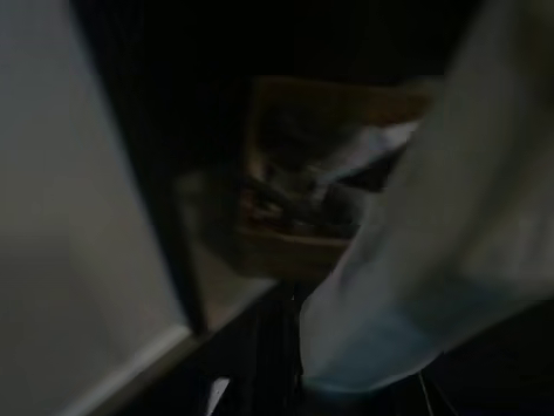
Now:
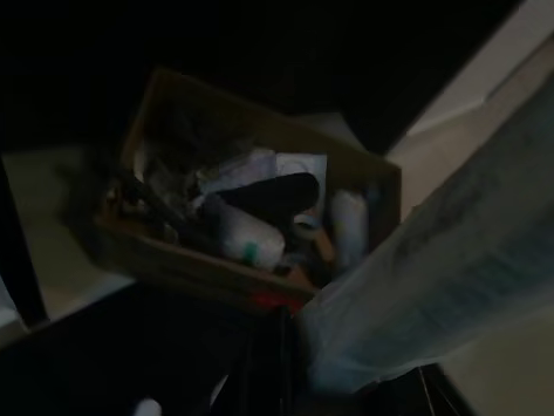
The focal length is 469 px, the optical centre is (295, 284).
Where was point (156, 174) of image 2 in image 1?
[275, 177]
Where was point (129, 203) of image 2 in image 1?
[260, 208]
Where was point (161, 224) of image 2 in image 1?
[291, 222]
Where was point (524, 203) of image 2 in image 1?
on the gripper
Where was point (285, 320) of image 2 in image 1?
on the gripper
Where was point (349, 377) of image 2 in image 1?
on the gripper
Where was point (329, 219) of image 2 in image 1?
hidden
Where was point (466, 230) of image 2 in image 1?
on the gripper
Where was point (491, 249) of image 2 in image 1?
on the gripper
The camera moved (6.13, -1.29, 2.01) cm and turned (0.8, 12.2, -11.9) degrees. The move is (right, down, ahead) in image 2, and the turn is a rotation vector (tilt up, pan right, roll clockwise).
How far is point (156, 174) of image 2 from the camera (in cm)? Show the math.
Same point in image 1: (275, 177)
Lens distortion: small
Without the rotation = (275, 177) rotated by (-0.8, -12.2, 11.9) degrees = (196, 169)
Shift in x = 196 - 156 = 40 px
Pixels from centre = 196 - 295 = -99 px
Depth = (focal length * move right - pixels from centre * move ahead) / shift = (469 * 6.13 - (-99) * 2.01) / 40 = (2874.97 - (-198.99)) / 40 = 3073.96 / 40 = 76.8 cm
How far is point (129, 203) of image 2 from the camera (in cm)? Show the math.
Same point in image 1: (260, 208)
Lens distortion: small
Without the rotation = (260, 208) rotated by (-0.8, -12.2, 11.9) degrees = (174, 196)
Shift in x = 174 - 129 = 45 px
Pixels from centre = 174 - 295 = -121 px
Depth = (focal length * move right - pixels from centre * move ahead) / shift = (469 * 6.13 - (-121) * 2.01) / 45 = (2874.97 - (-243.21)) / 45 = 3118.18 / 45 = 69.3 cm
